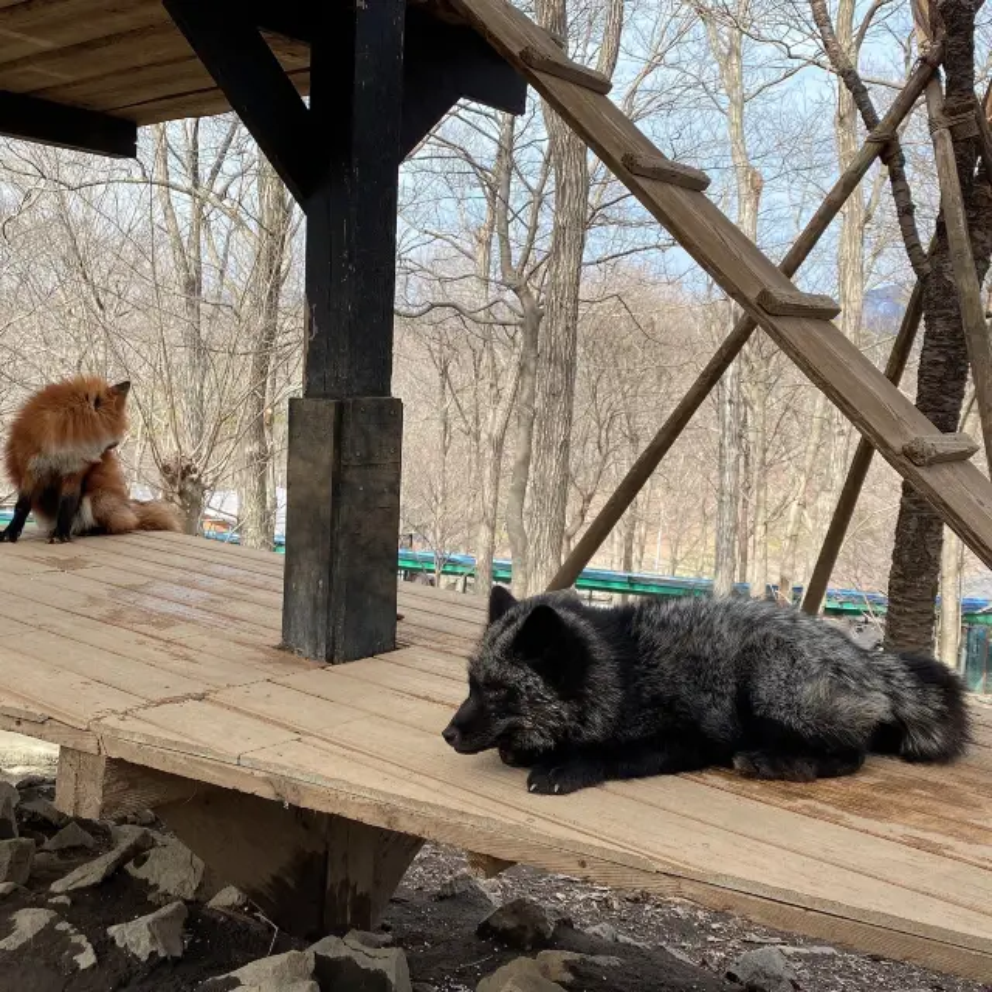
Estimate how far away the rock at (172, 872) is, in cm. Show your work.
Edges: (148, 850), (206, 900)
Physical size ≈ 30.5 cm
Size in pixels = sqrt((206 - 148)^2 + (900 - 850)^2) = 77 px
Focal length ≈ 1000 px
Distance from the camera = focal length * physical size / size in pixels = 1000 * 30.5 / 77 = 396.1 cm
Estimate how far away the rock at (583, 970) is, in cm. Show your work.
Edges: (536, 956), (620, 967)
Physical size ≈ 31.3 cm
Size in pixels = sqrt((620 - 536)^2 + (967 - 956)^2) = 85 px
Distance from the camera = focal length * physical size / size in pixels = 1000 * 31.3 / 85 = 368.2 cm
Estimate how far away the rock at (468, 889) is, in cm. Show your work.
Edges: (437, 891), (493, 906)
Physical size ≈ 27.9 cm
Size in pixels = sqrt((493 - 437)^2 + (906 - 891)^2) = 58 px
Distance from the camera = focal length * physical size / size in pixels = 1000 * 27.9 / 58 = 481.0 cm
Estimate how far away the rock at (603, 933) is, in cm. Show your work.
Edges: (588, 927), (618, 939)
Physical size ≈ 13.9 cm
Size in pixels = sqrt((618 - 588)^2 + (939 - 927)^2) = 32 px
Distance from the camera = focal length * physical size / size in pixels = 1000 * 13.9 / 32 = 434.4 cm
